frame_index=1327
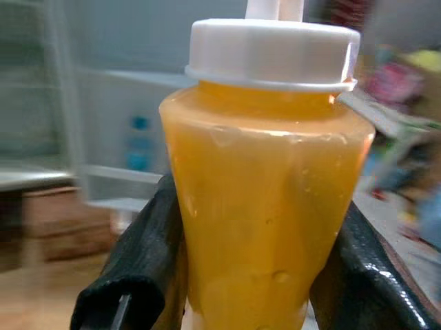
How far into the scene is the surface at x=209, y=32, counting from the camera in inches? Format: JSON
{"answer_in": 2.4}

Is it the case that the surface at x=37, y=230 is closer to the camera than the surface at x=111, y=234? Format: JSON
{"answer": true}

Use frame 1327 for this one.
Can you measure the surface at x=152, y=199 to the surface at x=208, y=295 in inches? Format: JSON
{"answer_in": 1.1}

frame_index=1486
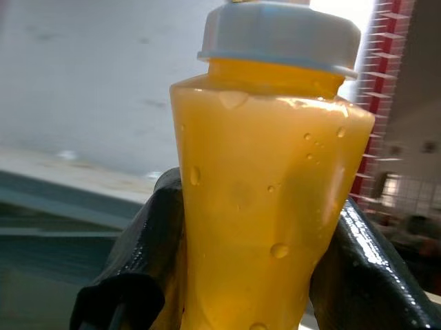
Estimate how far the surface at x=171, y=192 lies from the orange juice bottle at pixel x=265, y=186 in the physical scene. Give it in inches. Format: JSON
{"answer_in": 0.9}

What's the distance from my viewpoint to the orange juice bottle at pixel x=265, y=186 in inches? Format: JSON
{"answer_in": 2.2}

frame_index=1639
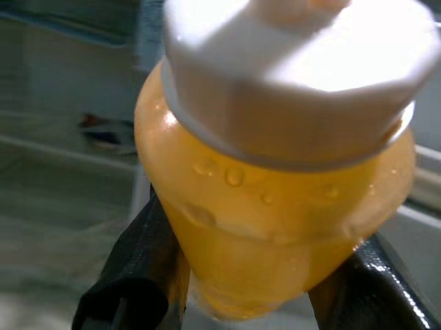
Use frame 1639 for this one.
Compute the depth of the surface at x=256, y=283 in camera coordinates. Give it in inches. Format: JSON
{"answer_in": 2.6}

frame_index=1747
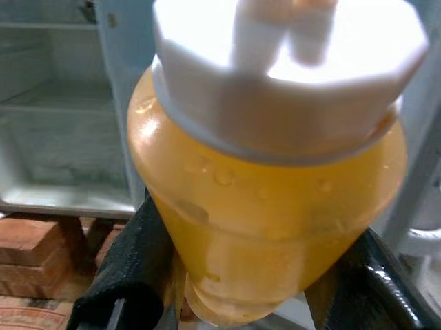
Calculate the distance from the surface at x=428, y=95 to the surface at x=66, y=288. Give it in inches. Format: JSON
{"answer_in": 34.4}

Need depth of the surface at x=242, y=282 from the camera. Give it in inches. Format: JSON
{"answer_in": 2.6}

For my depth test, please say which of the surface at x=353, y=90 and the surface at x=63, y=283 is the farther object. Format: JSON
{"answer": "surface at x=63, y=283"}

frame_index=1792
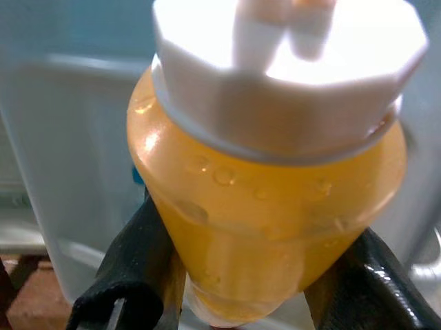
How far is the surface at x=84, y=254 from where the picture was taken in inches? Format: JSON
{"answer_in": 13.5}

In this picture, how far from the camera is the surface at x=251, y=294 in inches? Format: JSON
{"answer_in": 2.7}

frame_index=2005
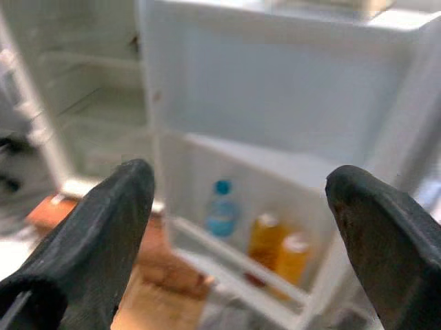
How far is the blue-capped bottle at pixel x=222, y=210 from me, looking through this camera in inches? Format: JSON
{"answer_in": 21.3}

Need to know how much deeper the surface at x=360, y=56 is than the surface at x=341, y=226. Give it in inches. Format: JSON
{"answer_in": 7.5}

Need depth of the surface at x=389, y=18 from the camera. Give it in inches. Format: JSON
{"answer_in": 9.4}

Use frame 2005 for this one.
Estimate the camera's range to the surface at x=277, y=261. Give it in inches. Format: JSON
{"answer_in": 20.0}

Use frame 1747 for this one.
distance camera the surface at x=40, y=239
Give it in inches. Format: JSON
{"answer_in": 25.9}

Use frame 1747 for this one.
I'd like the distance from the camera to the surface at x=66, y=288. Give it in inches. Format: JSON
{"answer_in": 29.4}

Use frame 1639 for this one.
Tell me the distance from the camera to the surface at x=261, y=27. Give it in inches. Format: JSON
{"answer_in": 2.4}

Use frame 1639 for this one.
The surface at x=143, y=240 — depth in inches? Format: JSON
{"answer_in": 2.4}

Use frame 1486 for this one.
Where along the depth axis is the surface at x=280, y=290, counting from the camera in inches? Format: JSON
{"answer_in": 2.6}

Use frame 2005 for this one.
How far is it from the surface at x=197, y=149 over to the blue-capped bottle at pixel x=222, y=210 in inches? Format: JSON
{"answer_in": 5.0}

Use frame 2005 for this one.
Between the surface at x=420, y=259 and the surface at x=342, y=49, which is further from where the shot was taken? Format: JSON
{"answer": "surface at x=342, y=49"}

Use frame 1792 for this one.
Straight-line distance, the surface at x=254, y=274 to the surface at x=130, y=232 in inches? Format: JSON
{"answer_in": 1.2}

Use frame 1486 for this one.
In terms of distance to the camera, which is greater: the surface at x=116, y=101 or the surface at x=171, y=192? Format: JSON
{"answer": "surface at x=116, y=101"}

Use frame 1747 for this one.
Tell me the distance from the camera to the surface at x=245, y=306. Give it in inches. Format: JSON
{"answer_in": 3.0}

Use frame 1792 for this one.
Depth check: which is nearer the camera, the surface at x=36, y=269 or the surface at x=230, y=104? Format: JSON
{"answer": "surface at x=230, y=104"}

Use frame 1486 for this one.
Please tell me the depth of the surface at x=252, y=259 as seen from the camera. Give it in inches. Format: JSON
{"answer_in": 2.4}

